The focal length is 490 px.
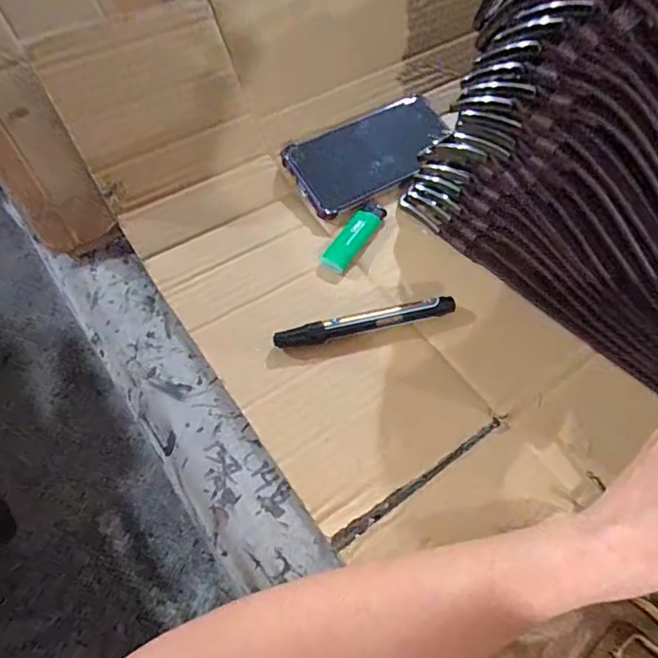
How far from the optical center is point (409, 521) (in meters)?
0.299

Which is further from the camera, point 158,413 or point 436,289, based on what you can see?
point 436,289

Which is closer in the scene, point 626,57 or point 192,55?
point 626,57

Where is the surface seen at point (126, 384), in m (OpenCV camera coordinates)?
(-0.149, 0.041, 0.357)

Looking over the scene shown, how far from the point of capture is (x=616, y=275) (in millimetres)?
350

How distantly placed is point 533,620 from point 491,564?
0.090 ft

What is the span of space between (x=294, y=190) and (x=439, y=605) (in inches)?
13.70

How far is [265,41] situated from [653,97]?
312mm

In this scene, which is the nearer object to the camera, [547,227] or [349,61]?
[547,227]

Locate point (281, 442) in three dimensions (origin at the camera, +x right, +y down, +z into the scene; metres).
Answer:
(-0.032, 0.075, 0.325)

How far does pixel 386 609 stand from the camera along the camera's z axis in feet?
0.726

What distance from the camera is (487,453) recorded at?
33.2 centimetres

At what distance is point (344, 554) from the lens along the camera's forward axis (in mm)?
285

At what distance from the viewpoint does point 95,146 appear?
0.378 metres

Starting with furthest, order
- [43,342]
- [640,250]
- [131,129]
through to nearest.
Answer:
[43,342] > [131,129] > [640,250]

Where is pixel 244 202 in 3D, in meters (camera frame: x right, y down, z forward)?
(-0.075, -0.111, 0.431)

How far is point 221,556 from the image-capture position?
302 millimetres

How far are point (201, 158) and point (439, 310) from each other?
242 millimetres

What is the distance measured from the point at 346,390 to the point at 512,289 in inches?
6.75

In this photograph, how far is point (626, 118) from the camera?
300 mm

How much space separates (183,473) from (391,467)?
136mm

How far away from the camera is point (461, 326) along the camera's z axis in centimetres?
39.0

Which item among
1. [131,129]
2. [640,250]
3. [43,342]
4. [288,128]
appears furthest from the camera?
[43,342]
